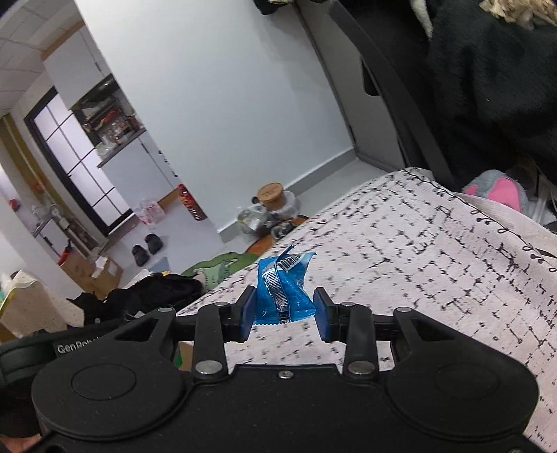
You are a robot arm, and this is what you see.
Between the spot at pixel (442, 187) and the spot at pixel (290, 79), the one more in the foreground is the spot at pixel (442, 187).
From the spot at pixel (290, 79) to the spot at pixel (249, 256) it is 91.4 centimetres.
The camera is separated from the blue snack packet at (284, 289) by 13.4 centimetres.
